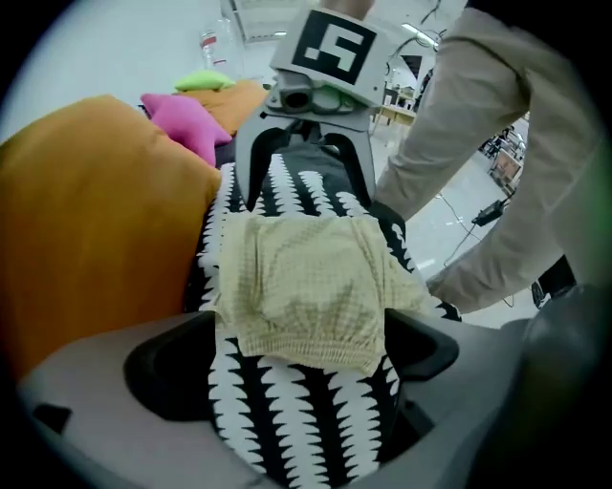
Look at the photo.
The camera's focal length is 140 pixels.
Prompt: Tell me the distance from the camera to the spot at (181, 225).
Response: 16.8cm.

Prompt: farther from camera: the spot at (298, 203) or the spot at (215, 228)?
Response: The spot at (298, 203).

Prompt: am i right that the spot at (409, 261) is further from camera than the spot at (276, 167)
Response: No.

